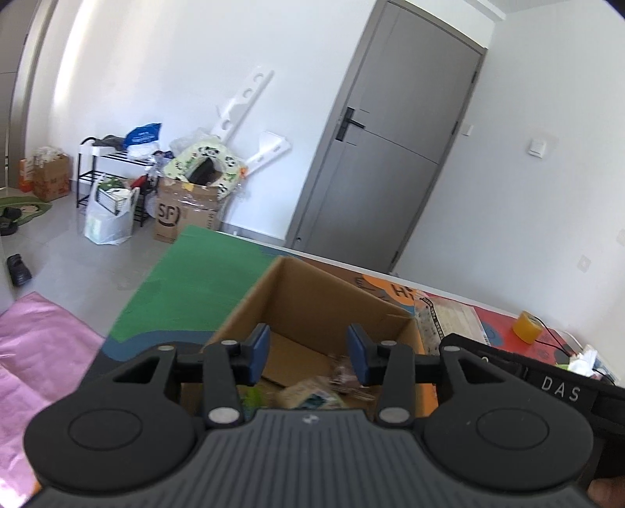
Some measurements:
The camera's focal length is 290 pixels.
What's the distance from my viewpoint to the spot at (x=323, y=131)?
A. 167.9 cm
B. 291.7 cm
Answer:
A.
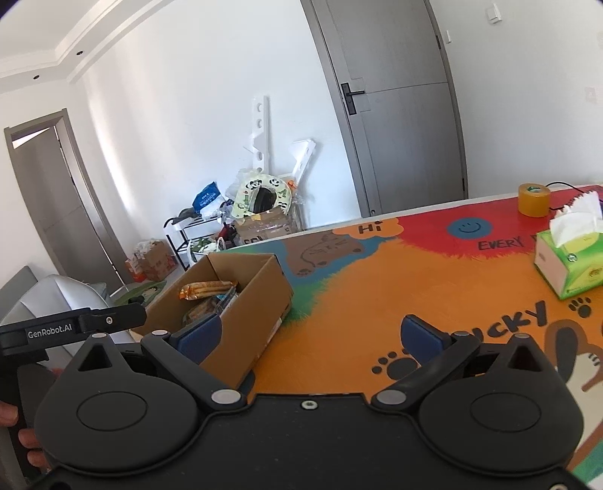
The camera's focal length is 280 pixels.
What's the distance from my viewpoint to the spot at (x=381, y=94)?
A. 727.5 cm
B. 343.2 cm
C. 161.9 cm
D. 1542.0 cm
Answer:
C.
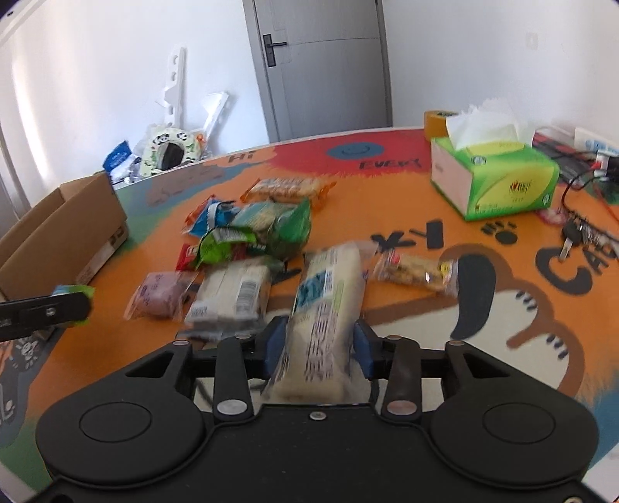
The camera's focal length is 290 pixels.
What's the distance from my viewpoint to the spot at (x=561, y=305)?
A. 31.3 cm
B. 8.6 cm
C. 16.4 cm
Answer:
C.
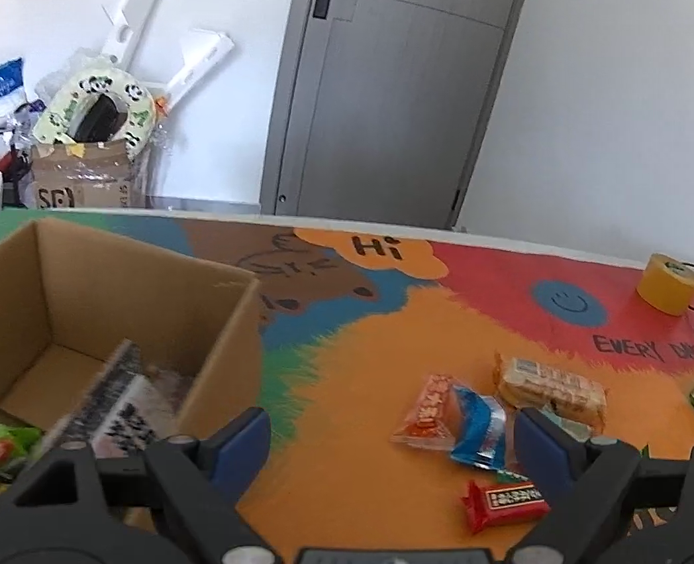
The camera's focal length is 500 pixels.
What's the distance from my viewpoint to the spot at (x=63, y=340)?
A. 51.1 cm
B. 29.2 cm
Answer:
B.
